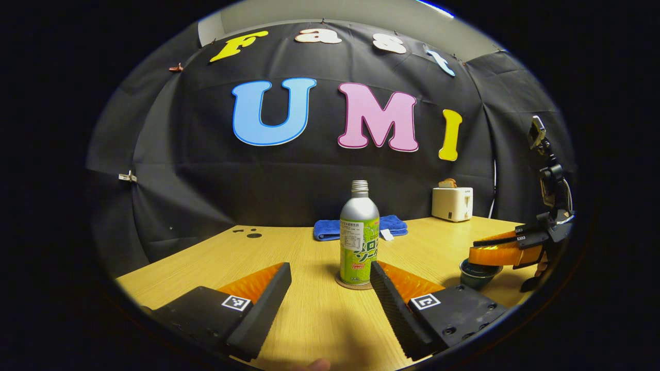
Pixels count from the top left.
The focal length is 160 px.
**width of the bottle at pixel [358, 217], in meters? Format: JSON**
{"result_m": 0.059}

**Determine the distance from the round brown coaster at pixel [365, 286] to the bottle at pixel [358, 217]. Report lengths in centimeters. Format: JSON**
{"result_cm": 14.0}

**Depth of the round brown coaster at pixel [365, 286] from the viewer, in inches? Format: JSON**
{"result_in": 8.9}

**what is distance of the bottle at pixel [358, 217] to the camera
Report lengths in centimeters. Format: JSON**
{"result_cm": 23.1}

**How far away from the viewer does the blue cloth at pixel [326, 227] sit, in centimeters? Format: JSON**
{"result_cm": 54.3}

